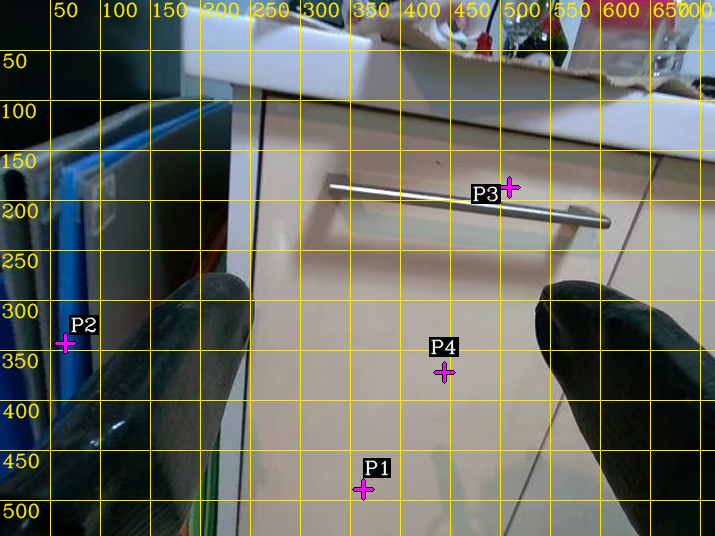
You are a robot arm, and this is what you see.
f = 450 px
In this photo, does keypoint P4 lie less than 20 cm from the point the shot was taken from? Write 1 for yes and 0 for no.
0
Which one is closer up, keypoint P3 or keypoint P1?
keypoint P3
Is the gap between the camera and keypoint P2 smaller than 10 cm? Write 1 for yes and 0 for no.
0
